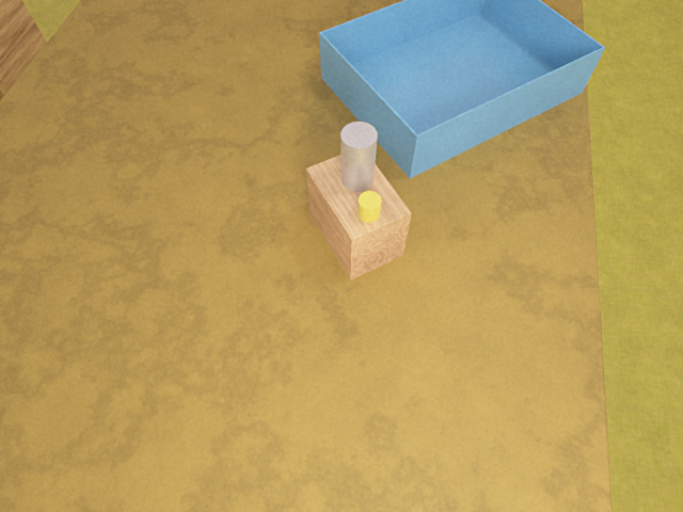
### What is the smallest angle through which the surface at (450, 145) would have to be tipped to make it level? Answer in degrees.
90

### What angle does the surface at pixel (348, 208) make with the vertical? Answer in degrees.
90

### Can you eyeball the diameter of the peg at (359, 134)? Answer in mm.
32

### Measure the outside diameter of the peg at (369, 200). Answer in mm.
21

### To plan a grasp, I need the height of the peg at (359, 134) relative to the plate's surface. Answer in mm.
61

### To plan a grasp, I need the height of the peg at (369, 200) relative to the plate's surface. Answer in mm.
21

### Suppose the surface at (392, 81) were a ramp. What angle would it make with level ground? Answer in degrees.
0

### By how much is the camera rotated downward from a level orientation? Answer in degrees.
59

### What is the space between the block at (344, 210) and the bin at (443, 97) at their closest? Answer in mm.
62

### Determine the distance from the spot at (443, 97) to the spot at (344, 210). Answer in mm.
285

